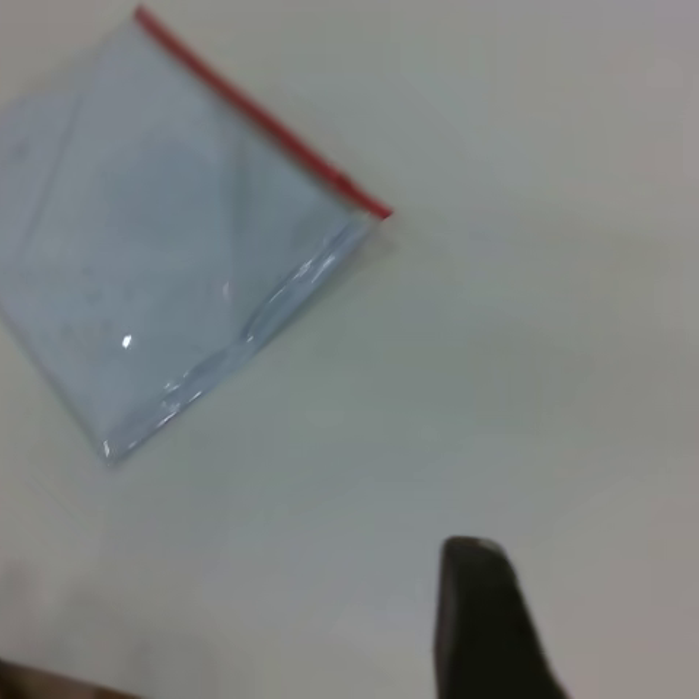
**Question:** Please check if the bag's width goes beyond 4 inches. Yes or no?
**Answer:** yes

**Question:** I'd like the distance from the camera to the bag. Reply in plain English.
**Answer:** That's 24.3 inches.

